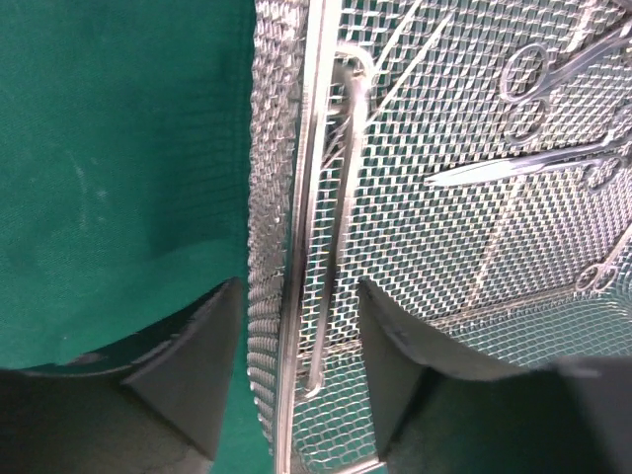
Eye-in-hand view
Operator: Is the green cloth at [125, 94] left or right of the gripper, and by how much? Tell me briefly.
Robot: Roughly 6.0 centimeters to the left for the green cloth.
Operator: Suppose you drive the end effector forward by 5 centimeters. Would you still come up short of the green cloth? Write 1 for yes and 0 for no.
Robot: 0
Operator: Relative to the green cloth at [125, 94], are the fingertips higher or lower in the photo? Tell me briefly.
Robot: The fingertips are lower in the photo.
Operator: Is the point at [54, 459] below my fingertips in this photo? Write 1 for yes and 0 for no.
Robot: 1.
